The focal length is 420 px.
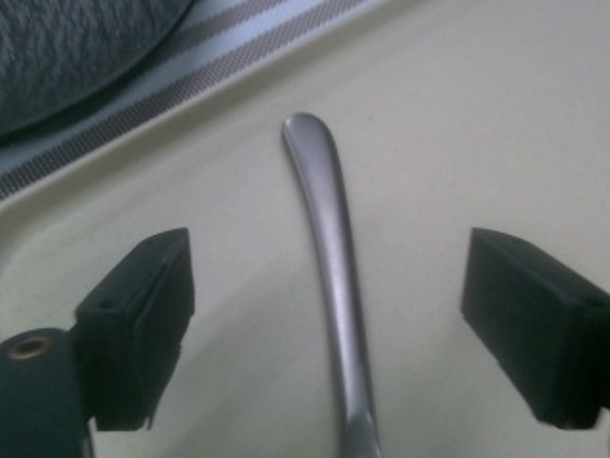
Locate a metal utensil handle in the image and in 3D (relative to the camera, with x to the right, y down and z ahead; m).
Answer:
[328, 258], at (0.008, 0.010, 0.143)

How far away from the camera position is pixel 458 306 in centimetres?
14.2

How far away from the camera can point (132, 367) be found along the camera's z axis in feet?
0.213

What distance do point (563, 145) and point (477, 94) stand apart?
4.1 centimetres

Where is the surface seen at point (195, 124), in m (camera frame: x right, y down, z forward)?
(-0.041, -0.039, 0.154)

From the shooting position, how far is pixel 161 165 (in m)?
0.149

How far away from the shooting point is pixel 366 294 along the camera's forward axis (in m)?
0.140

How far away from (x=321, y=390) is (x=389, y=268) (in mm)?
47

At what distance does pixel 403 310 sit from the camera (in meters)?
0.140

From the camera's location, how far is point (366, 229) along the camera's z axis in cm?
15.0

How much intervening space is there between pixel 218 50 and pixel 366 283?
118mm

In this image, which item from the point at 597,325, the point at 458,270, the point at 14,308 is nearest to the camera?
the point at 597,325

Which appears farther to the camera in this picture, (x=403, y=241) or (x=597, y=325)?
(x=403, y=241)

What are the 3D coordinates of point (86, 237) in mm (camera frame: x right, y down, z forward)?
(-74, 3, 136)

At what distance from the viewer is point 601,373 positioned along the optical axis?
0.070m

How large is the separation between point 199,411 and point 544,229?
137mm

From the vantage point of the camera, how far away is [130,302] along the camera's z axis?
0.217 ft

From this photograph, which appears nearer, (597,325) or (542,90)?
(597,325)
